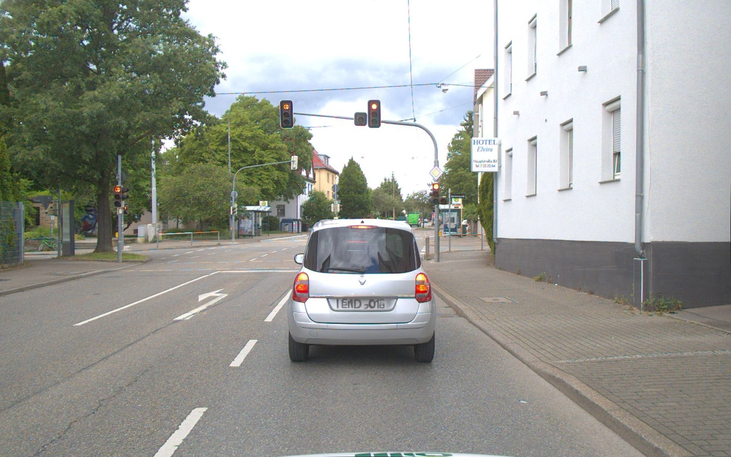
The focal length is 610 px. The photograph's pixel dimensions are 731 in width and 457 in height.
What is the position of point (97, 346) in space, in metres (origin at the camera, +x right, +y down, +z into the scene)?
(-3.50, 1.48, 7.84)

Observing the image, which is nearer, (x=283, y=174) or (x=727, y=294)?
(x=727, y=294)

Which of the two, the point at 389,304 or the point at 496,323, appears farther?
the point at 496,323

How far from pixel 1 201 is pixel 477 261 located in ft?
54.1

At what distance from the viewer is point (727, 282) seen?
9.92 metres

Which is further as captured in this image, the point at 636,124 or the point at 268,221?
the point at 268,221

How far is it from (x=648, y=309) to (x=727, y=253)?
1.54m

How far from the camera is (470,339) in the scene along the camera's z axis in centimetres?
835

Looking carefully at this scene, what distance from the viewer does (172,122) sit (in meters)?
27.0

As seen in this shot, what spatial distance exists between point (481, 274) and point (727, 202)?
7.78 meters

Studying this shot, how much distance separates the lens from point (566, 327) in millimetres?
8619

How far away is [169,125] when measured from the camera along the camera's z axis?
2919cm

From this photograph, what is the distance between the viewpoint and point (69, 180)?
2717 centimetres

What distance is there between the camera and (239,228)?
2198 inches

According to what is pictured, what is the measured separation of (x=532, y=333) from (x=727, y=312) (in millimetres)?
3269

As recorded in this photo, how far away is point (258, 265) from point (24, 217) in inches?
328

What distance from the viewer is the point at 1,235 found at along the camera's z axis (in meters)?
19.9

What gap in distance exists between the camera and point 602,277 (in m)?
11.8

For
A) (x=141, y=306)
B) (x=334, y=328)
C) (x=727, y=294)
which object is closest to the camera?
(x=334, y=328)

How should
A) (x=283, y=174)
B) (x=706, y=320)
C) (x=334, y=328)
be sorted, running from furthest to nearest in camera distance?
(x=283, y=174)
(x=706, y=320)
(x=334, y=328)

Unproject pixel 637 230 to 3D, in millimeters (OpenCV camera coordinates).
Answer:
(4457, 92, 10292)

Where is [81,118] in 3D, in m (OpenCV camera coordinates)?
(-11.08, -3.87, 23.47)

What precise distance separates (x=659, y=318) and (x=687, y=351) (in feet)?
7.96
